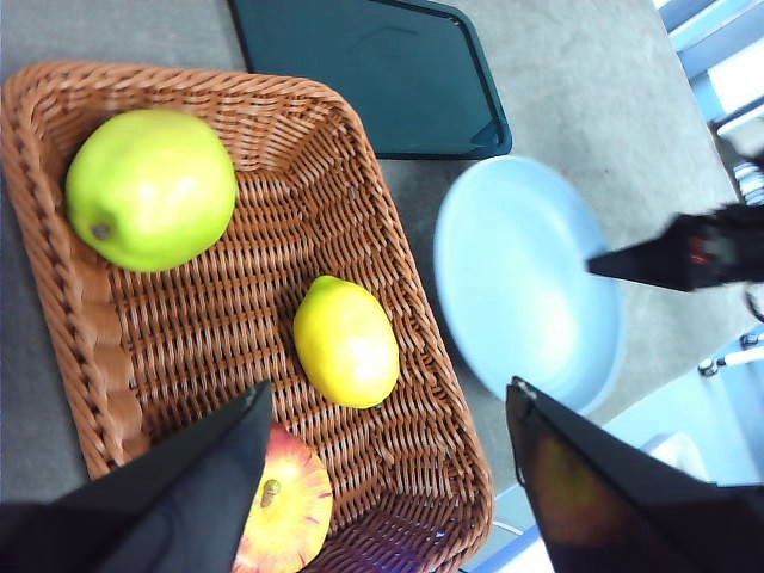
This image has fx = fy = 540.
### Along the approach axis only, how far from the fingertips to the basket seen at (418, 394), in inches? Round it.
7

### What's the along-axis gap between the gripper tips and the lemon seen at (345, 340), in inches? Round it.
6

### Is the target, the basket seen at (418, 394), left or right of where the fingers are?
right

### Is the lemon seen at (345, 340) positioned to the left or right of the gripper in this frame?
left

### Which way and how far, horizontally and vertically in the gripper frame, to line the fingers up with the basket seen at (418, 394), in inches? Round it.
right by 1 / down by 4

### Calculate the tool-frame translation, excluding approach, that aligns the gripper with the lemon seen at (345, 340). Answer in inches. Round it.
left by 1 / down by 2

